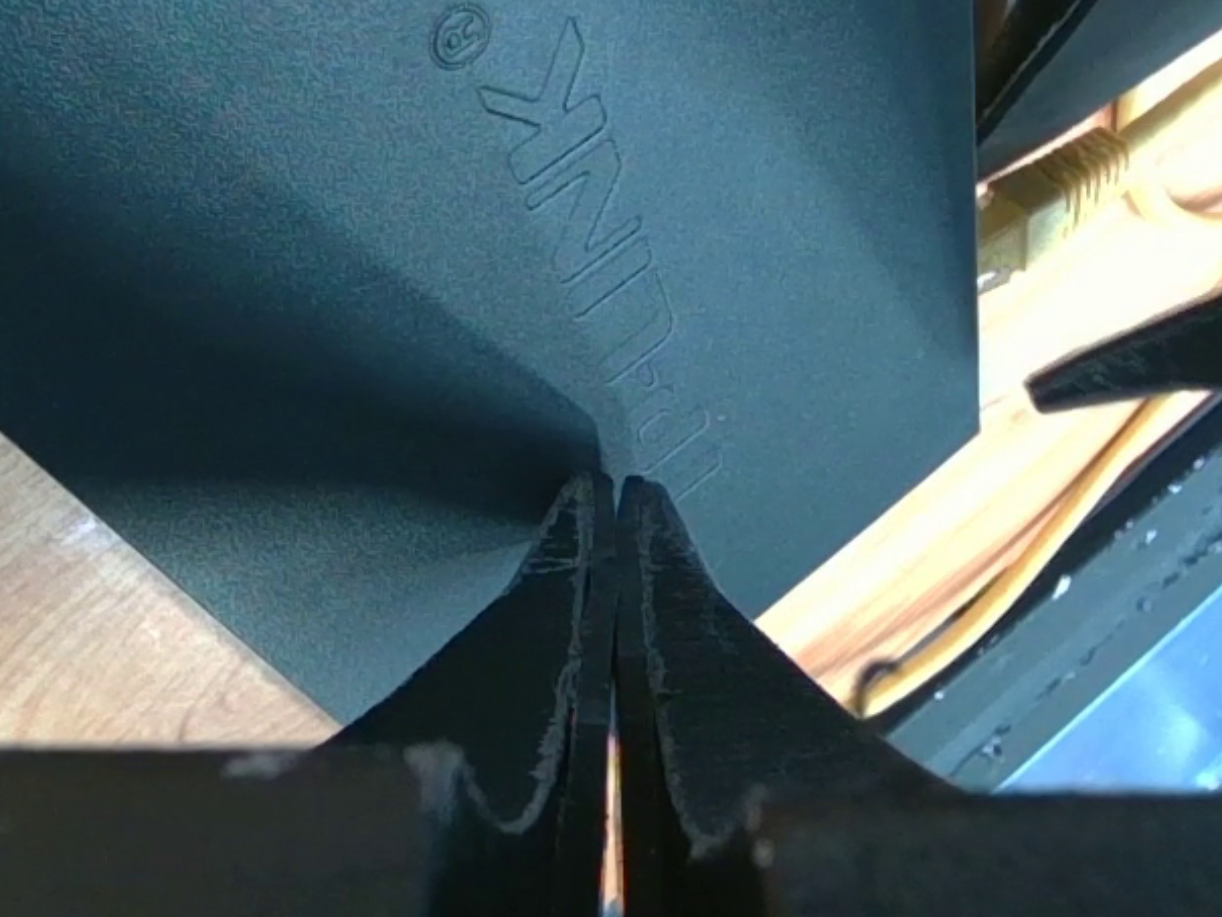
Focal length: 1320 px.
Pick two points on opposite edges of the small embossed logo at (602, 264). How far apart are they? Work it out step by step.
Actual size ≈ 1.0 cm
Opposite edges: (557, 279), (649, 249)
Apparent size = sqrt((649 - 557)^2 + (279 - 249)^2) = 97 px
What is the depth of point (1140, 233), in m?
0.266
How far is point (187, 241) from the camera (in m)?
0.104
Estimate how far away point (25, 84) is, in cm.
8.9
